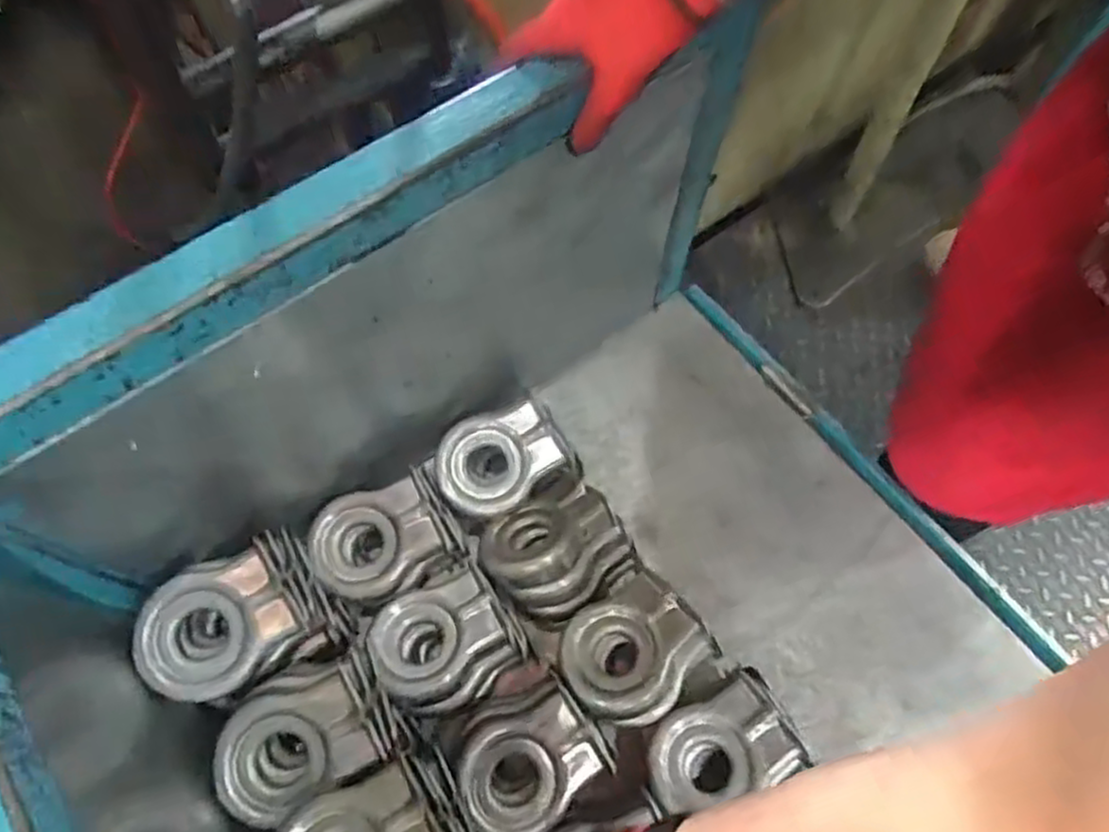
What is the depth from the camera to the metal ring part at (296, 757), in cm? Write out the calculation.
Opposite edges: (216, 792), (356, 700)
Real size parallel to the image plane ≈ 13.0 cm
Apparent size = √((356 − 216)² + (792 − 700)²) = 168 px
Focal length ≈ 740 px
Depth = focal length × real size / apparent size = 740 × 13.0 / 168 = 57.3 cm
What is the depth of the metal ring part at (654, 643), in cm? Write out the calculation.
Opposite edges: (579, 702), (686, 606)
Real size parallel to the image plane ≈ 12.8 cm
Apparent size = √((686 − 579)² + (702 − 606)²) = 144 px
Depth = focal length × real size / apparent size = 740 × 12.8 / 144 = 65.8 cm
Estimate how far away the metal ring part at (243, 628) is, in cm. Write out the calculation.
Opposite edges: (140, 677), (315, 579)
Real size parallel to the image plane ≈ 16.4 cm
Apparent size = √((315 − 140)² + (677 − 579)²) = 201 px
Depth = focal length × real size / apparent size = 740 × 16.4 / 201 = 60.4 cm
